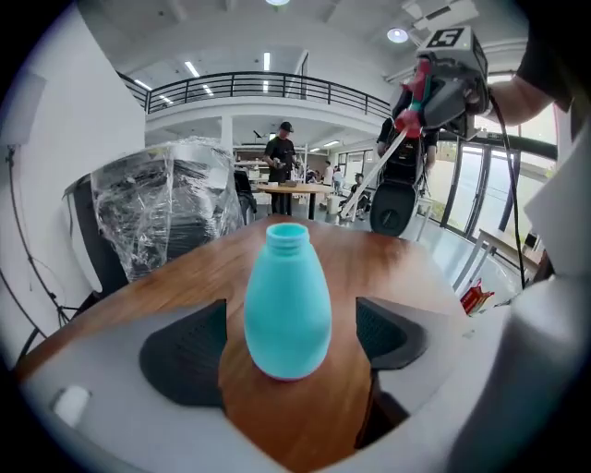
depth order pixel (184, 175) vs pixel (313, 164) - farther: Pixel (313, 164)
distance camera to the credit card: No credit card in view
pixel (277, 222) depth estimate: 508 mm
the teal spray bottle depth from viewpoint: 58 mm
